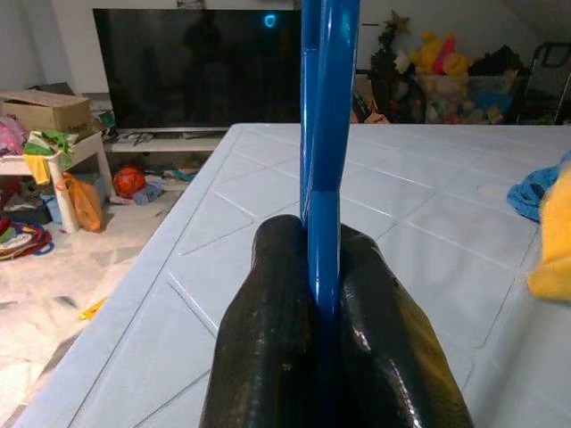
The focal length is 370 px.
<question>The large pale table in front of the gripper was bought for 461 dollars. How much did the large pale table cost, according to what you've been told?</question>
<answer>461 dollars</answer>
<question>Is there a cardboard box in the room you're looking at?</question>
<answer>Yes, there is a cardboard box on the left.</answer>
<question>For this image, determine the depth of the blue cloth at <535, 187>. Use centimeters. Digits only.</question>
<answer>39.0</answer>
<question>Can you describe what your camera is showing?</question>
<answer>A dark gripper holds a shiny blue object upright over a large pale table, in a cluttered room with a big dark screen and a heap of colorful items in the background.</answer>
<question>Would you say the surface at <371, 215> or the surface at <60, 158> is farther from the camera?</question>
<answer>surface at <60, 158></answer>
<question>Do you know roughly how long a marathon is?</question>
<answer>About 42.2 kilometers</answer>
<question>What distance is the surface at <335, 204> from the camera at in centimeters? Digits only.</question>
<answer>7.2</answer>
<question>From the camera, how far is the surface at <165, 310> in centimeters? Digits only.</question>
<answer>25.1</answer>
